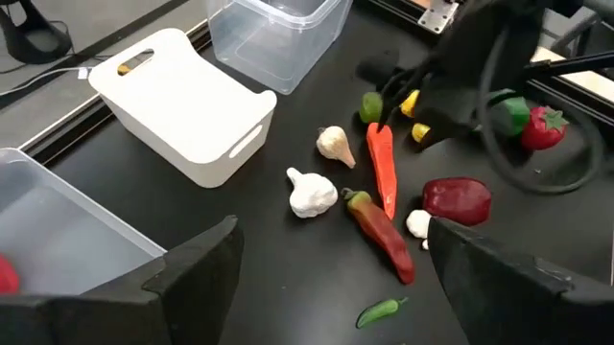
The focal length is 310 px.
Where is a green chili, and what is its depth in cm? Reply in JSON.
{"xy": [380, 310], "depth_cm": 35.2}
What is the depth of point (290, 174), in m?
0.413
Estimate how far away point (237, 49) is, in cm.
46.5
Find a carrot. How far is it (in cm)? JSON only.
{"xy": [378, 139], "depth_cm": 44.4}
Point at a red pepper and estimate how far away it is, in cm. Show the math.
Location: (369, 215)
Endpoints: (372, 239), (392, 225)
Size in the image = √((392 − 372)² + (239 − 225)²) = 24 px
Actual size ≈ 3.0 cm
Depth = focal length × actual size ÷ size in the image = 310 × 3.0 ÷ 24 = 38.8 cm
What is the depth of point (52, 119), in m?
1.383
